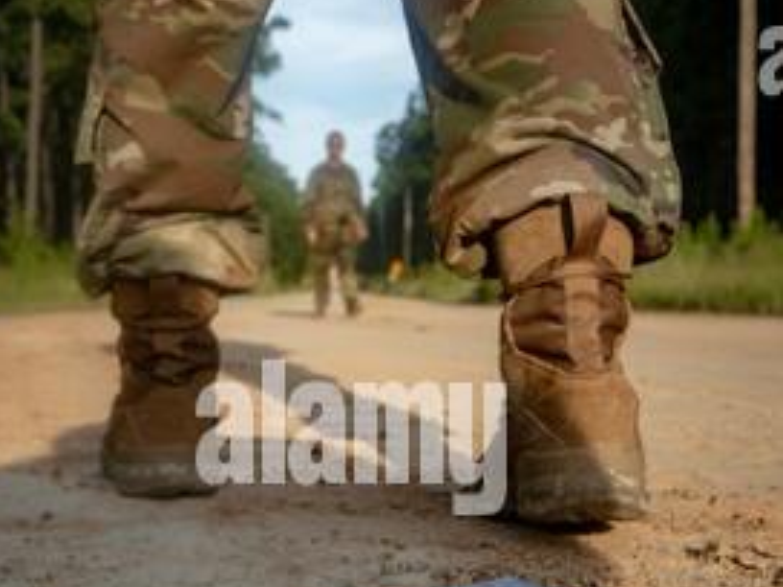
i need the depth for the boot sole at pixel column 580, row 487
[A] 1143 mm
[B] 596 mm
Answer:
A
Checking: how far is the point at column 133, row 38 from my camera right now?
[A] 2098 mm
[B] 1286 mm
Answer:
B
So how far is the point at column 133, row 38 from the pant cuff at pixel column 548, row 188?
[A] 189 mm
[B] 339 mm
Answer:
B
Would the tan combat boot at pixel column 568, row 366 be more than 700 mm from the camera in this shot?
[A] No
[B] Yes
Answer:
B
What's the depth to the pant cuff at pixel column 548, row 188?
[A] 437 mm
[B] 1162 mm
[C] 268 mm
[D] 712 mm
Answer:
B
how far the tan combat boot at pixel column 568, row 366 from the boot sole at pixel column 580, row 487
[A] 259 mm
[B] 122 mm
[C] 84 mm
[D] 178 mm
Answer:
C
how far is it the point at column 513, row 107 to the point at column 223, row 194
[A] 828 mm
[B] 451 mm
[C] 245 mm
Answer:
C
